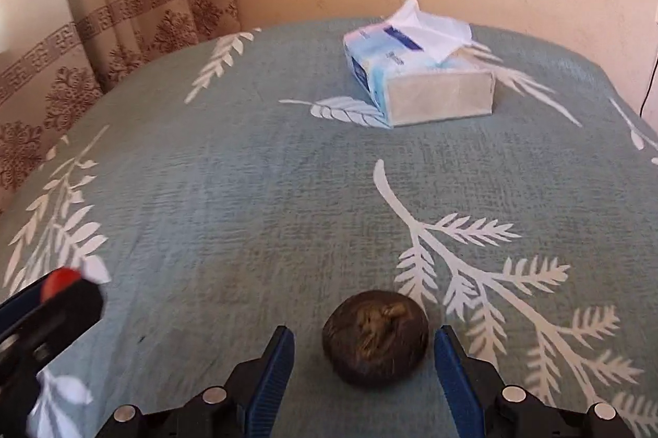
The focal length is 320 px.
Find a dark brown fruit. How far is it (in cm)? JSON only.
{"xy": [374, 338], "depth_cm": 11.3}
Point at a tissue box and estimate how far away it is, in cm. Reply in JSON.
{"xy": [412, 88], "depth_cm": 20.1}
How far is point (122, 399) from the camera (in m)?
0.118
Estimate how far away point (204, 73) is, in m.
0.321
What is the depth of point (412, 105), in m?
0.212
